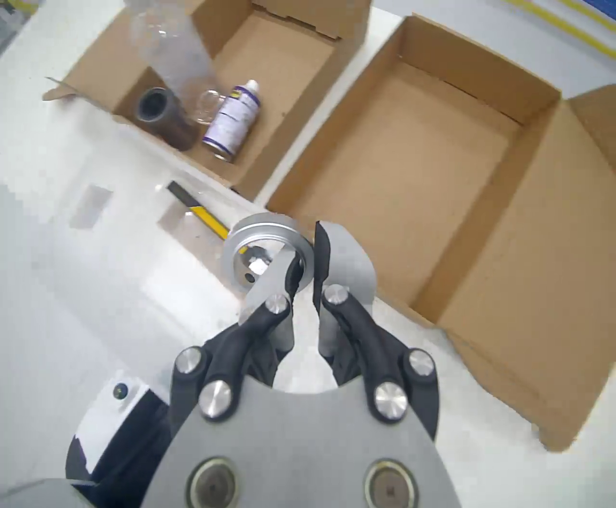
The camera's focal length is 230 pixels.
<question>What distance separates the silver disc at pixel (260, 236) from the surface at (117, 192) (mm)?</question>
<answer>Straight line: 361 millimeters.</answer>
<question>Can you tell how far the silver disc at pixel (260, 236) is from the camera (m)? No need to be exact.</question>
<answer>Roughly 0.12 meters from the viewpoint.</answer>
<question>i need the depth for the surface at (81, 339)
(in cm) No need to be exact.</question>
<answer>About 93 centimeters from the camera.</answer>
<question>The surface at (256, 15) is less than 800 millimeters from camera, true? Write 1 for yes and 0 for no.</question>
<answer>1</answer>
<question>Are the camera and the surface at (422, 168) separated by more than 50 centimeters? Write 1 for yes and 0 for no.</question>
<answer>0</answer>
